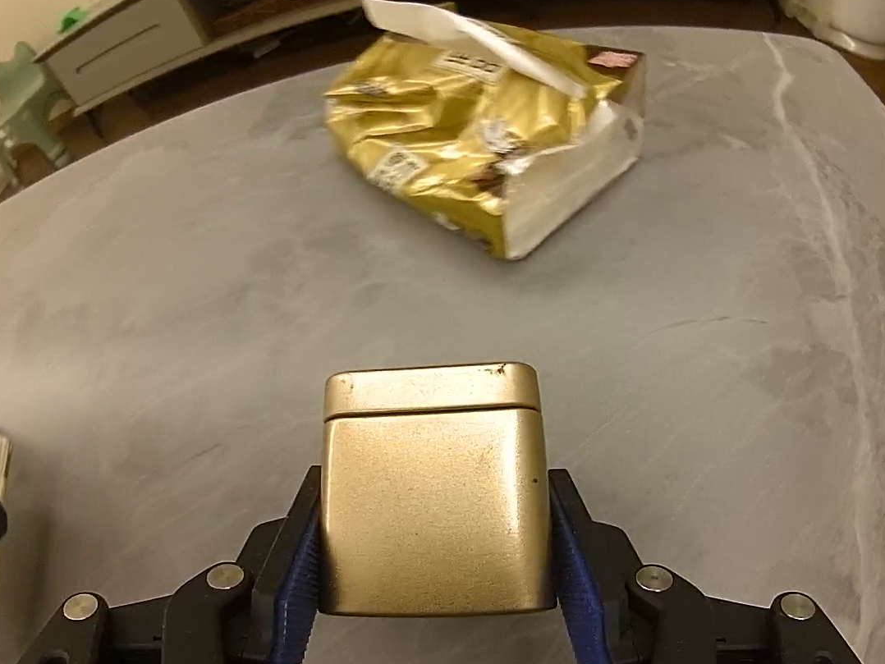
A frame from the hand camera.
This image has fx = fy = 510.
The real width of the gold tin at (433, 458) is roughly four centimetres.
The camera sees the gold tin at (433, 458) at a depth of ten centimetres.
The gold tissue packet at (497, 128) sits nineteen centimetres from the camera.
